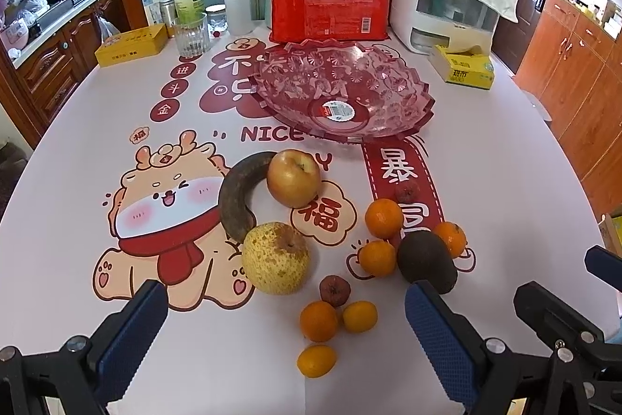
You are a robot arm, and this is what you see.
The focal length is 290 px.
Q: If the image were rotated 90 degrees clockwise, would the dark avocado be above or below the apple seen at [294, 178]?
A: Below
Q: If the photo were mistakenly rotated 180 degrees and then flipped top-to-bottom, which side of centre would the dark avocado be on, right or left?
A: Left
